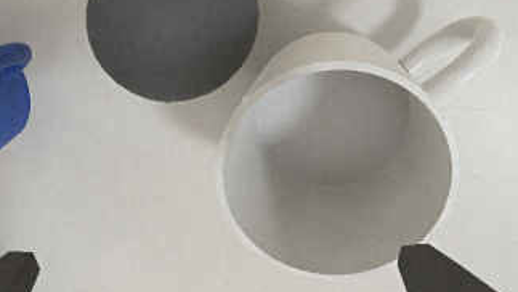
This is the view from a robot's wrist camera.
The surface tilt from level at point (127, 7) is 11 degrees.
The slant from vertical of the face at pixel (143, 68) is 66 degrees.
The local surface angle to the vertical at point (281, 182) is 1 degree.
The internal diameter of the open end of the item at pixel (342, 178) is 3 inches.
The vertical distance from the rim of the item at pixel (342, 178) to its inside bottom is 3 inches.
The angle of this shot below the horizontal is 65 degrees.
